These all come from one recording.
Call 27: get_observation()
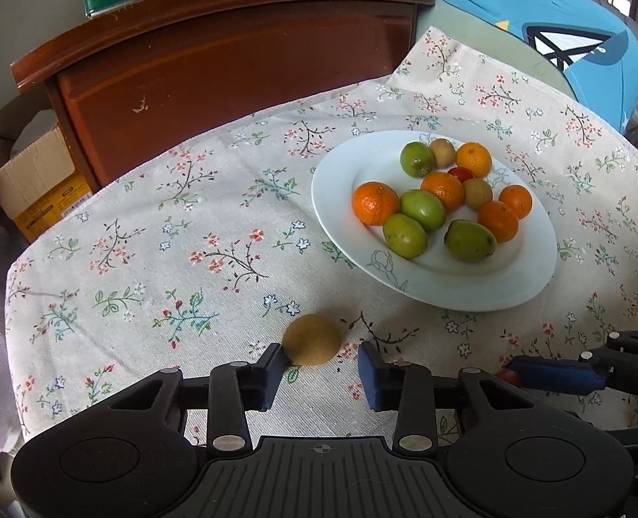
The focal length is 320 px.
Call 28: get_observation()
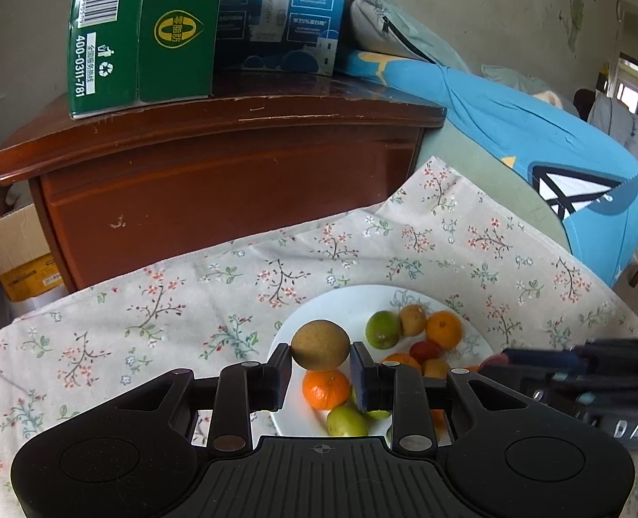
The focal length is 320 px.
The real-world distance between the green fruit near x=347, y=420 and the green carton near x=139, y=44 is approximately 29.1 cm.
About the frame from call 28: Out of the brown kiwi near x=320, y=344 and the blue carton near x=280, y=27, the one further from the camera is the blue carton.
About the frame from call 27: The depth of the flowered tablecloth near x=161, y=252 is 21.4 cm.
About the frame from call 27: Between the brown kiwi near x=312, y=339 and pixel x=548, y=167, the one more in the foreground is the brown kiwi near x=312, y=339.
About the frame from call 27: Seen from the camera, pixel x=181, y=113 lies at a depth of 25.9 cm.
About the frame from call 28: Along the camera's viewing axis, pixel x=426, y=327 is 26.2 cm out.
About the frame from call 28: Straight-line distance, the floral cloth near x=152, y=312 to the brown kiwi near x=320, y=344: 18.6 cm.
